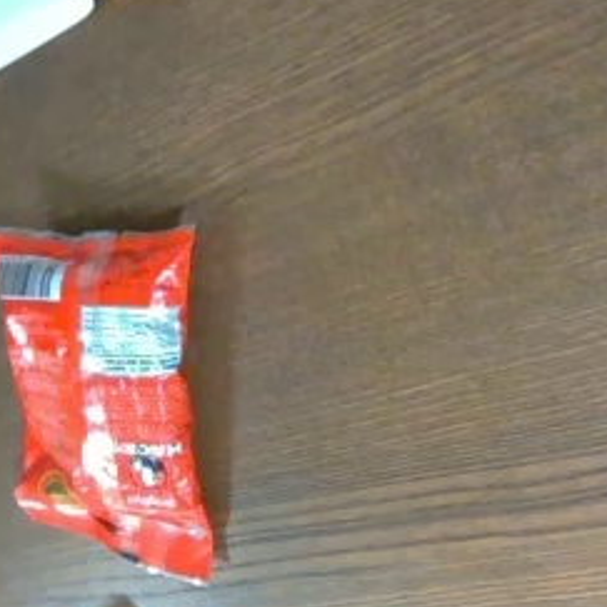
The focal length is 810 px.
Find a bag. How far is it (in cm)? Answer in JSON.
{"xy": [88, 286], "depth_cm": 35.6}
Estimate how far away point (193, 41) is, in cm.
35.4
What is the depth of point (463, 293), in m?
0.318
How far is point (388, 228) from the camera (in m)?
0.327
